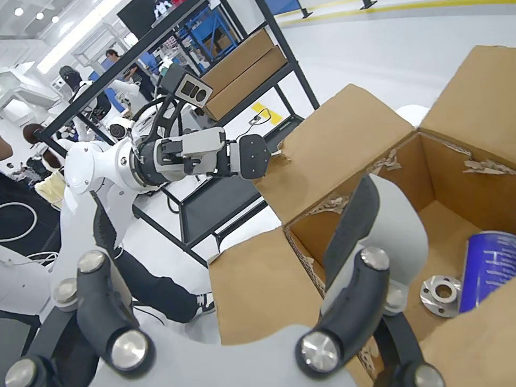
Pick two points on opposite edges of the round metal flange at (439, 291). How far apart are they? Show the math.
True size ≈ 5.1 cm
Edge pixels: (437, 315), (442, 275)
Apparent size = sqrt((442 - 437)^2 + (315 - 275)^2) = 40 px
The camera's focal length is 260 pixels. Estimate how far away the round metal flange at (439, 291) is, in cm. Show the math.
Distance = focal length * true size / apparent size = 260 * 5.1 / 40 = 33.1 cm
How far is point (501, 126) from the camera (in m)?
0.260
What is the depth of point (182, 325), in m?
1.144
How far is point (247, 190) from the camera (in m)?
1.048
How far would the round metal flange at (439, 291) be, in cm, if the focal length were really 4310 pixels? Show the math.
Distance = focal length * true size / apparent size = 4310 * 5.1 / 40 = 549.5 cm
